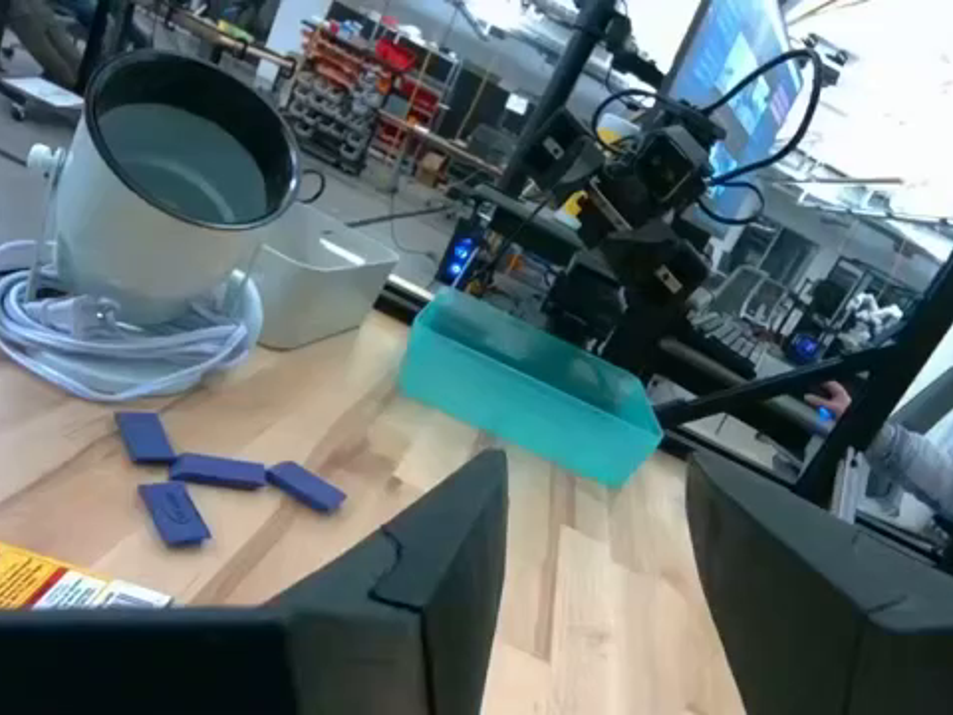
Q1. Which direction, left or right, do you sweep the small blue block located at (179, 523) to get it closer to the gripper, as the camera sees it?
[A] right
[B] left
A1. A

Q2. In normalised coordinates running from -1 at the left edge to +1 at the right edge, is the small blue block located at (179, 523)'s horizontal coordinate negative or positive?
[A] positive
[B] negative
A2. B

